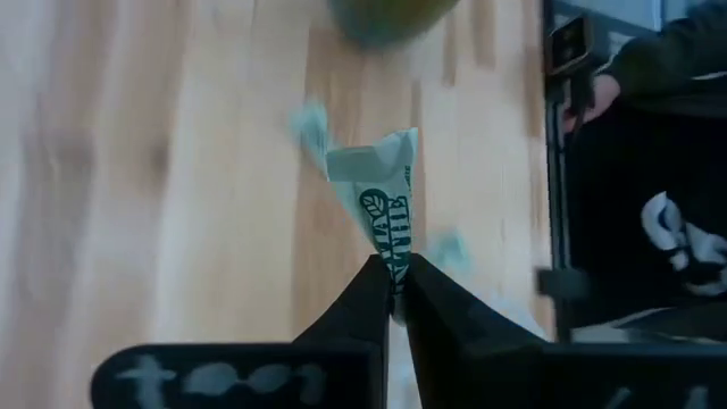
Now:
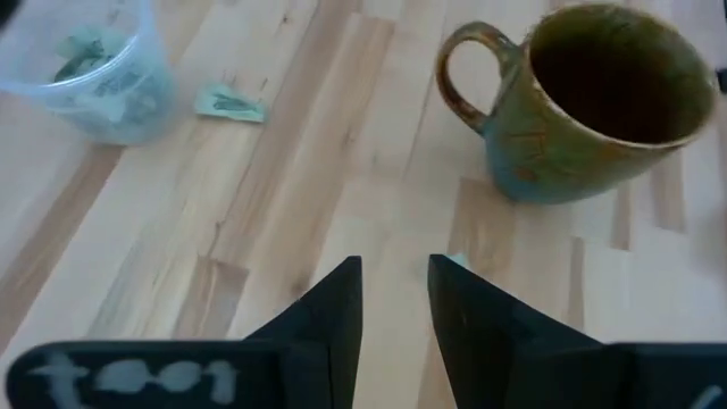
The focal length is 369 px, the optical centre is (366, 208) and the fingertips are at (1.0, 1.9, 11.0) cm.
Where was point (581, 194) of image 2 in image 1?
[416, 31]
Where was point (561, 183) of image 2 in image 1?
[398, 21]
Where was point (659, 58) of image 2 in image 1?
out of view
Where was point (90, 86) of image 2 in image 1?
out of view
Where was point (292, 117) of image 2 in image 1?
out of view
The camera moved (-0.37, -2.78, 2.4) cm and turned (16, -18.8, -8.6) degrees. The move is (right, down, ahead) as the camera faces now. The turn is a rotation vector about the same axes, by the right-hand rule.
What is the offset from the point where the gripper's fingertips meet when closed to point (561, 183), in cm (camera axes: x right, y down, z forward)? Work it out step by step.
Match in image 1: (398, 21)
Lens distortion: small
Without the rotation = (398, 21) rotated by (-16, 18.8, 8.6) degrees = (540, 142)
Parallax in y = 142 - 183 = -41 px
Pixels from centre = 142 - 208 = -66 px
Depth = (focal length * move down - pixels from centre * move ahead) / parallax = (369 * (-2.78) - (-66) * 2.4) / (-41) = (-1025.82 - (-158.4)) / (-41) = -867.42 / (-41) = 21.2 cm
Right of the camera: about 11.3 cm
Down from the camera: about -1.5 cm
Offset = (right, down, depth) - fingertips = (11.3, -1.5, 21.2) - (1.0, 1.9, 11.0) = (10.3, -3.4, 10.2) cm
Between the fingers? no
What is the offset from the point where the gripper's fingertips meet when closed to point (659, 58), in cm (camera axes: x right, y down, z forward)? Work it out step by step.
Match in image 1: out of view, so can't triangulate
Estimated depth: about 20.6 cm
Right of the camera: about 16.6 cm
Down from the camera: about -8.5 cm
Offset = (right, down, depth) - fingertips = (16.6, -8.5, 20.6) - (1.0, 1.9, 11.0) = (15.6, -10.4, 9.6) cm
Between the fingers? no
